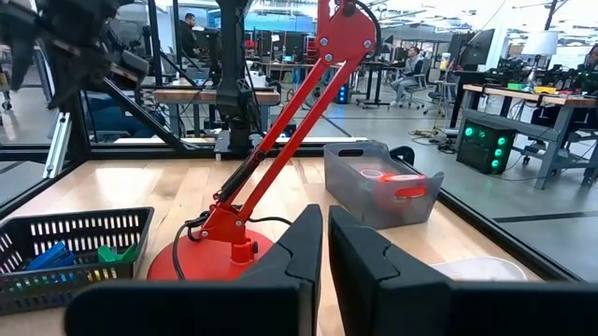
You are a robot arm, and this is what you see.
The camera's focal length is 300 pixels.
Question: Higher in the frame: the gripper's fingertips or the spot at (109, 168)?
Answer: The spot at (109, 168)

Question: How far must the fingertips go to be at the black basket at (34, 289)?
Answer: About 0.326 m

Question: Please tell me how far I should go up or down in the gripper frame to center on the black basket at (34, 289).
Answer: Down 0.151 m

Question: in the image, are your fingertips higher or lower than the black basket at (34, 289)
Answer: Higher

